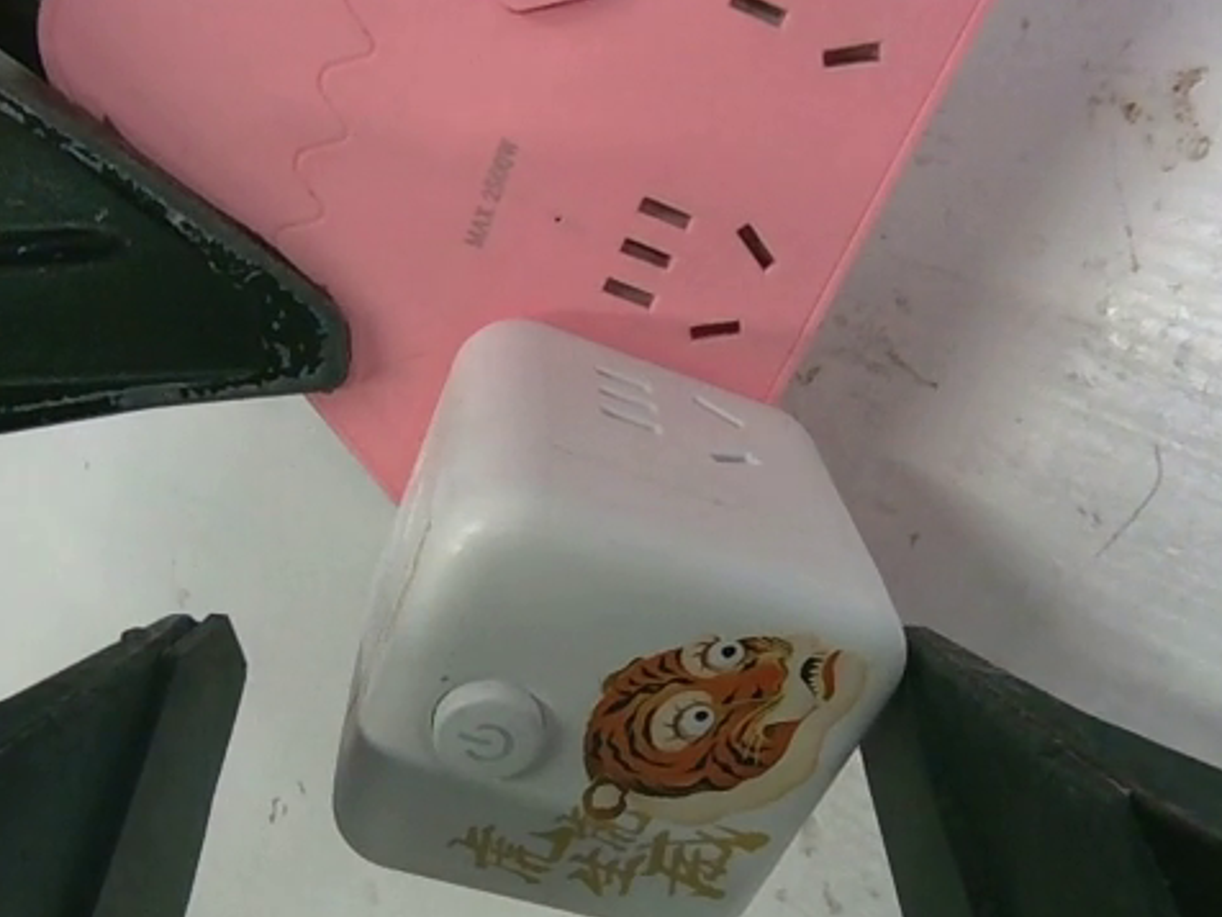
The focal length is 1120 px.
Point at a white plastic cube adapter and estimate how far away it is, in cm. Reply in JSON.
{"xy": [630, 671], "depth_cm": 12.2}
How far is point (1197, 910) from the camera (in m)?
0.072
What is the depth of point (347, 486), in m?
0.316
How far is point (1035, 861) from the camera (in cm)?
9.6
